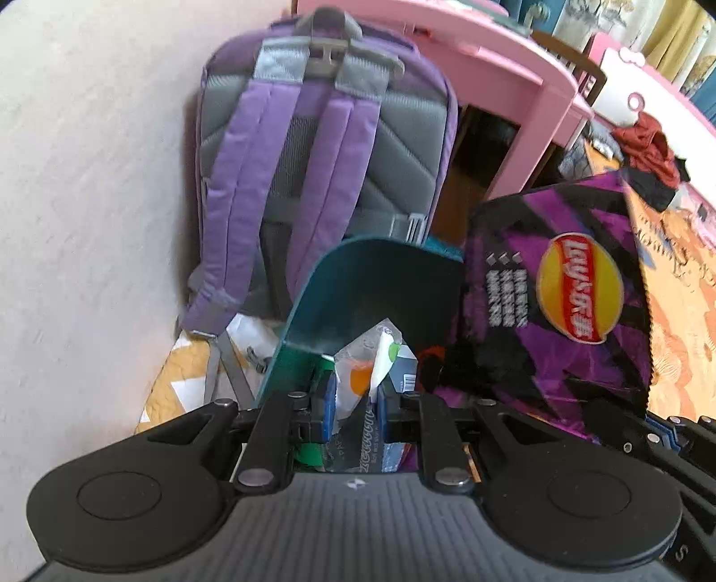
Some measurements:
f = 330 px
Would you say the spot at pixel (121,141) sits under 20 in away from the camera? Yes.
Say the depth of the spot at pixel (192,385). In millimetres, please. About 447 mm.
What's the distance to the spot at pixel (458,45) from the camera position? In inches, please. About 16.2 in.
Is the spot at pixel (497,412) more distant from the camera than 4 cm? Yes.
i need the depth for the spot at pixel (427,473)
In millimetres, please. About 60 mm.
